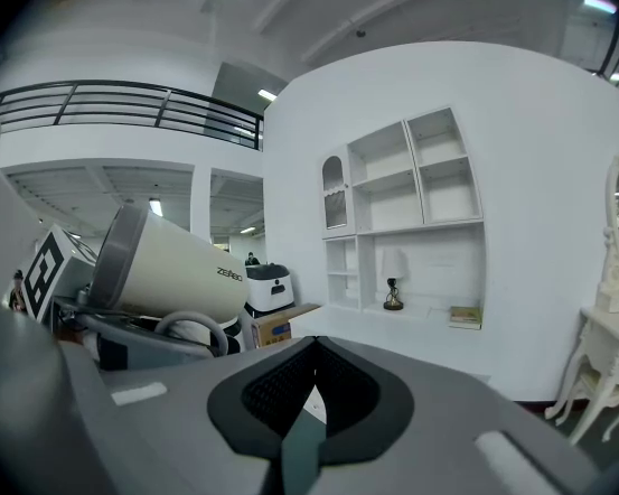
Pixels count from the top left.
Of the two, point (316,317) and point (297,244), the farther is point (297,244).
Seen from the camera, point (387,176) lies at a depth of 888 mm.
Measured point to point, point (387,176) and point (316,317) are 951 mm apart.
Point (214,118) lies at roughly 2280 mm from the camera.
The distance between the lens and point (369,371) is 62 mm.
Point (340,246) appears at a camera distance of 1355 mm.
